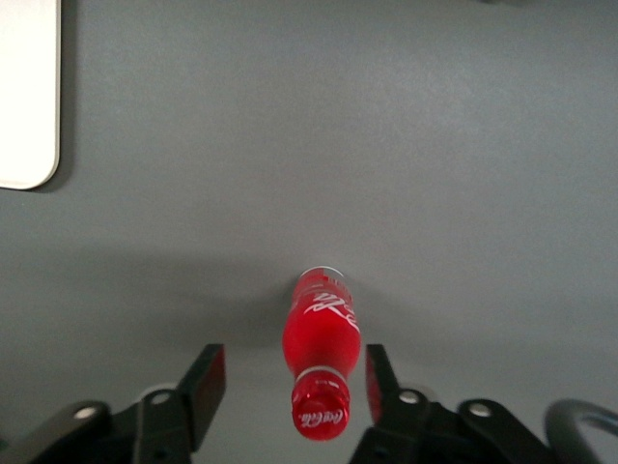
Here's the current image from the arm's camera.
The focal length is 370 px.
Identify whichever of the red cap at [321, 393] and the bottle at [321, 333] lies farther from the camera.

the bottle

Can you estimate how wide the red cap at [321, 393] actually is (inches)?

1.1 inches

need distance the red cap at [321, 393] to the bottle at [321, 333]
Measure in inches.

2.1 inches

